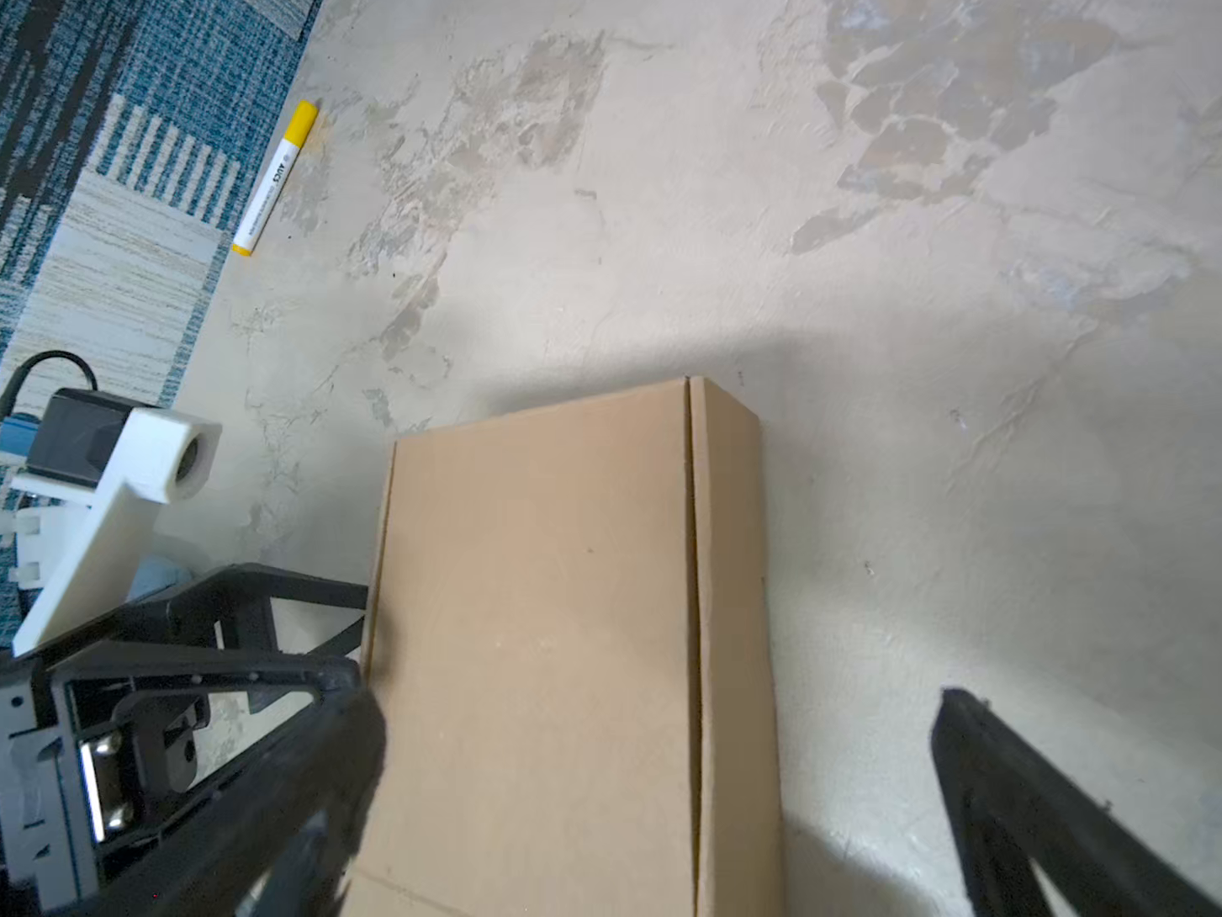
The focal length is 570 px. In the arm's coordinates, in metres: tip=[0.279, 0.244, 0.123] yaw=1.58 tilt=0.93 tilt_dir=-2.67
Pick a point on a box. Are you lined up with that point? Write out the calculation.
Box: pixel (571, 641)
Going straight down, the gripper lands at: (833, 678)
Offset right in the image ≈ -0.068 m
Offset up in the image ≈ 0.010 m
Image right, in the arm's axes = (cos(yaw), sin(yaw)) = (cos(1.58), sin(1.58)) = (-0.009, 1.000)
Image up, in the arm's axes = (-sin(yaw), cos(yaw)) = (-1.000, -0.009)
Move = offset right × image right + offset up × image up = -0.068 × (-0.009, 1.000) + 0.010 × (-1.000, -0.009) = (-0.009, -0.068) m
Goal = tip + move = (0.279, 0.244) + (-0.009, -0.068) = (0.270, 0.176) m
Length of the move = √((-0.009)² + (-0.068)²) = 0.069 m
Lined up (within 0.02 m)? 0.069 ≥ 0.02, so no
